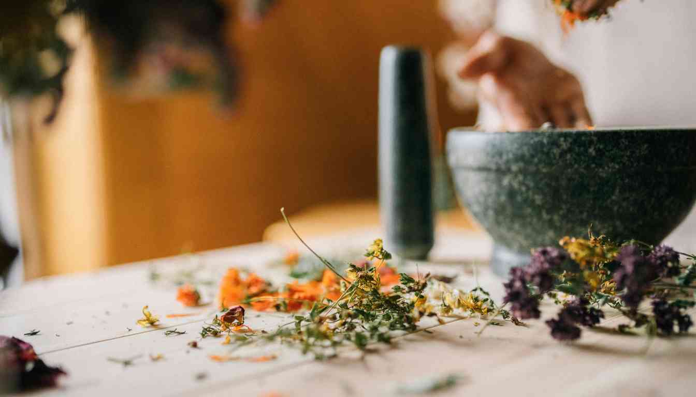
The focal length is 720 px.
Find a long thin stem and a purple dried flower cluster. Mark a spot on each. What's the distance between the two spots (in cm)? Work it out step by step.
Long thin stem: at (310, 249), depth ≈ 40.1 cm
Purple dried flower cluster: at (534, 278), depth ≈ 37.4 cm
Gap across the image ≈ 11.8 cm
Depth gap = 40.1 - 37.4 = 2.7 cm
Distance = √(gap across the image² + depth gap²) = √(11.8² + 2.7²) = 12.1 cm
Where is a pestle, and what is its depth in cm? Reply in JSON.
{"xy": [406, 152], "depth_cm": 57.6}
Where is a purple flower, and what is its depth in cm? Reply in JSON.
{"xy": [634, 274], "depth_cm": 35.7}
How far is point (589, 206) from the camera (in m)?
0.459
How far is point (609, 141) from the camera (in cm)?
44.5
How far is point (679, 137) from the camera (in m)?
0.441
